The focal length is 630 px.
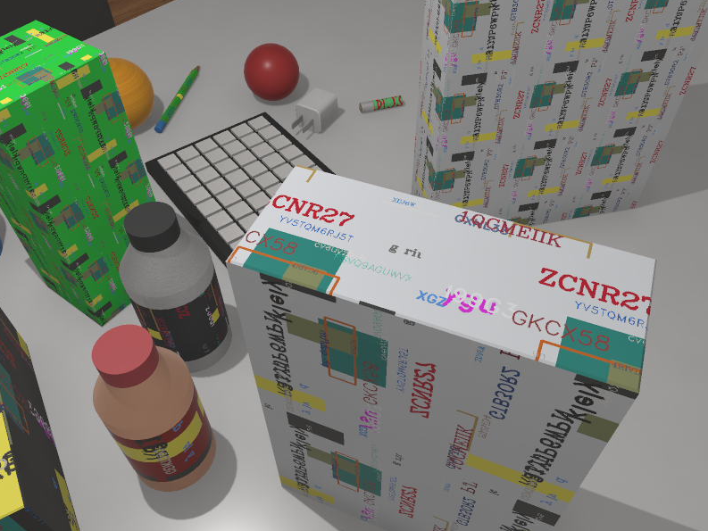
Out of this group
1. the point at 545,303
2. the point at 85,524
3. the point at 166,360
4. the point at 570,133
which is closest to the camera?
the point at 545,303

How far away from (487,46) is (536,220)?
7.18 inches

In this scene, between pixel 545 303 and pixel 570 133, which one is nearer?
pixel 545 303

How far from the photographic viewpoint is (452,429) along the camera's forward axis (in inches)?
10.06

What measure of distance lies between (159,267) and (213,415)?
4.43 inches

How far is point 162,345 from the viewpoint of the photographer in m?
0.422

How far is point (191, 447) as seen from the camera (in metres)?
0.367

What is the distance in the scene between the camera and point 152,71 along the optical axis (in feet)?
2.309

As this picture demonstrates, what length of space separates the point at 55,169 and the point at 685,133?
22.11 inches

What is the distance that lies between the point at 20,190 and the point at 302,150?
26.4 cm

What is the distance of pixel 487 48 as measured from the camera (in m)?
0.398

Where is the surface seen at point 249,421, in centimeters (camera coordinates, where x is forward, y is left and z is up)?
(42.0, 6.9, -10.4)

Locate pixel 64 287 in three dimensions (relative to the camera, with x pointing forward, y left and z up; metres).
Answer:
(0.466, 0.214, -0.016)

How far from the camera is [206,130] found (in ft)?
2.071

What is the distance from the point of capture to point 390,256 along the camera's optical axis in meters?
0.232

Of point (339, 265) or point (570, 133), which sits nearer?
point (339, 265)

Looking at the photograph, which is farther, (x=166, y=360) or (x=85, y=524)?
(x=85, y=524)

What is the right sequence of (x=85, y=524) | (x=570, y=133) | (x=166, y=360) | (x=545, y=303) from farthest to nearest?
(x=570, y=133), (x=85, y=524), (x=166, y=360), (x=545, y=303)

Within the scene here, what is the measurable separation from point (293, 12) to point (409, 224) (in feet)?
2.076

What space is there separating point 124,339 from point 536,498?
0.210 metres

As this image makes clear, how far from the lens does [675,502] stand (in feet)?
1.249

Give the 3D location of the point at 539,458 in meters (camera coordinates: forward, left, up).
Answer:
(0.245, -0.072, -0.075)

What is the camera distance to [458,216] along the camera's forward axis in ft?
0.805
